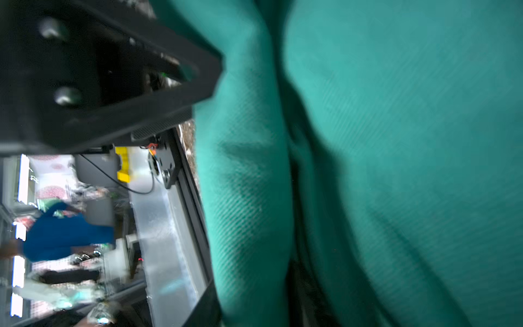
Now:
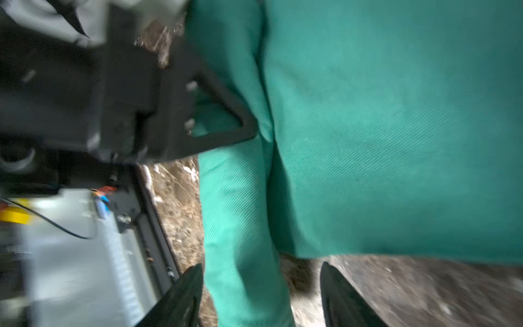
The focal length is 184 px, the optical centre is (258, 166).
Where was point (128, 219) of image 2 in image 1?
[168, 174]
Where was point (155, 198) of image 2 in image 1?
[186, 151]
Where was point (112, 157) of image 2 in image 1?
moved
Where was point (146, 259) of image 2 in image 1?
[186, 215]
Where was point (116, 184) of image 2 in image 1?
[157, 140]
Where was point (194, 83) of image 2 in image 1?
moved
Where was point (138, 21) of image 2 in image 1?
moved
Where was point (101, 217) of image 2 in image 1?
[157, 174]
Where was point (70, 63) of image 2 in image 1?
moved
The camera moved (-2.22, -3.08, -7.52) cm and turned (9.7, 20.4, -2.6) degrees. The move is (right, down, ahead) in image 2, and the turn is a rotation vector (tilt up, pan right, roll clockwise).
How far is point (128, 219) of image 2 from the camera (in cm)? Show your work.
Match in image 1: (168, 174)
Lens distortion: small
Corrected for the turn = (168, 174) rotated by (-9.7, -20.4, 2.6) degrees = (59, 206)
Disparity in x = 59 - 128 = -69 px
Pixels from centre = 59 - 258 = -199 px
Depth = (focal length * move right - pixels from centre * move ahead) / disparity = (184 * (-2.22) - (-199) * (-7.52)) / (-69) = (-408.48 - 1496.48) / (-69) = -1904.96 / (-69) = 27.6 cm
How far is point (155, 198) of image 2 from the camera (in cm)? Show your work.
Match in image 1: (186, 151)
Lens distortion: small
Corrected for the turn = (186, 151) rotated by (-9.7, -20.4, 2.6) degrees = (94, 177)
Disparity in x = 94 - 155 = -61 px
Pixels from centre = 94 - 258 = -164 px
Depth = (focal length * move right - pixels from centre * move ahead) / disparity = (184 * (-2.22) - (-164) * (-7.52)) / (-61) = (-408.48 - 1233.28) / (-61) = -1641.76 / (-61) = 26.9 cm
